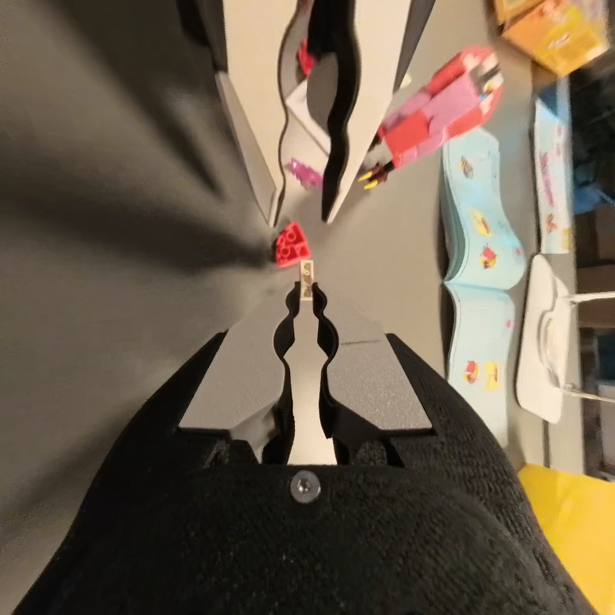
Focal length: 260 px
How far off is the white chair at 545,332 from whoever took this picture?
37.1 centimetres

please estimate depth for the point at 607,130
290.4 centimetres

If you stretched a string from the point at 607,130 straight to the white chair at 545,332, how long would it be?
443.9 centimetres

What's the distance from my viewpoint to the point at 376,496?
4.9 centimetres

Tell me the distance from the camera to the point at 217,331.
14.6 centimetres

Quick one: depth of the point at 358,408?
6.9 centimetres

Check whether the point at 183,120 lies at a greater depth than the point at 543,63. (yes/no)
no

